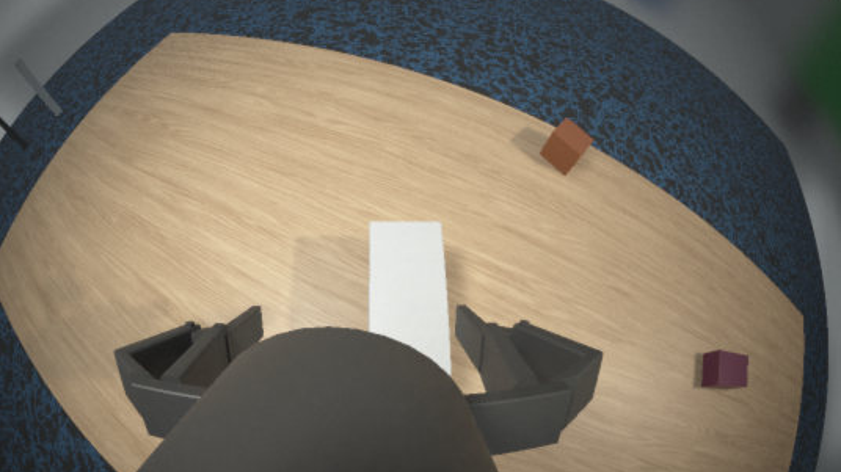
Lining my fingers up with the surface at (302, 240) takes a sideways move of 2.6 inches left.
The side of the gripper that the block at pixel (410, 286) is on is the right.
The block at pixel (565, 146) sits 13.3 inches from the camera.
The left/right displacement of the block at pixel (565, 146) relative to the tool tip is 9.3 inches right.
